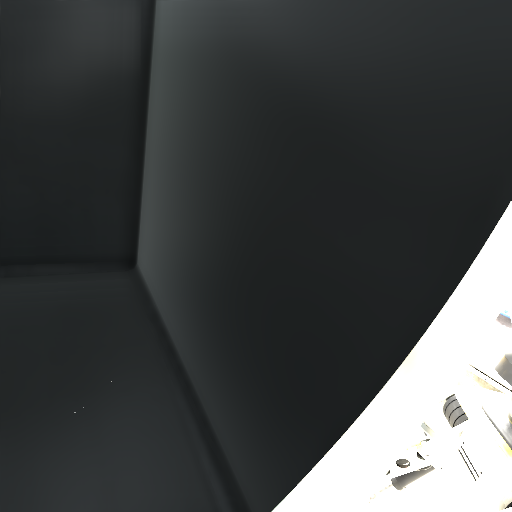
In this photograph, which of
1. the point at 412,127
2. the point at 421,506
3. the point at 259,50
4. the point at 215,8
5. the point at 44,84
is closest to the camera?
the point at 412,127

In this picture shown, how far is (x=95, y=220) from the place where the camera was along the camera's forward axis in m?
0.285

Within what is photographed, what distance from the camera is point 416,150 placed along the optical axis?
2.39 inches

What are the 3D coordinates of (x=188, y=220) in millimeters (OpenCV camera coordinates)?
(-49, -26, 179)

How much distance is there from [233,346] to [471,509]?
1842mm

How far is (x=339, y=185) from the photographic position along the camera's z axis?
7.8 centimetres

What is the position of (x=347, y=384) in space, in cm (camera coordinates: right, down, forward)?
(2.9, 4.0, 7.8)

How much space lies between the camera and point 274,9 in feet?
0.329

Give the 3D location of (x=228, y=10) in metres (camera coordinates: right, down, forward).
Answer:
(-0.014, -0.127, 0.128)

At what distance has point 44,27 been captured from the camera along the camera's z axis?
205 millimetres

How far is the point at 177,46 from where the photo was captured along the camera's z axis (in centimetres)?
18.8

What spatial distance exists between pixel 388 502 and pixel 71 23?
68.71 inches

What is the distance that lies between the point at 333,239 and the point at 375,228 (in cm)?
1.4

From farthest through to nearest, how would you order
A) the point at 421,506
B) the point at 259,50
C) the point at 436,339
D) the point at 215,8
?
the point at 421,506 > the point at 215,8 > the point at 259,50 > the point at 436,339

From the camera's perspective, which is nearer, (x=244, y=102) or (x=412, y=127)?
(x=412, y=127)

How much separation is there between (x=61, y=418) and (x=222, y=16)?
248 mm

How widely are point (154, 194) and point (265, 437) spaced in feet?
0.739

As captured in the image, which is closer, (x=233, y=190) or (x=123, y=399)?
(x=233, y=190)

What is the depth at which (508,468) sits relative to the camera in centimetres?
43.1

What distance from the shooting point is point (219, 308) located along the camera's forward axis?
14.5 centimetres

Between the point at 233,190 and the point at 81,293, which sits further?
the point at 81,293

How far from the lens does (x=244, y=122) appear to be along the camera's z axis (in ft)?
0.391

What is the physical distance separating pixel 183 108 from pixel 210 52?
0.151ft
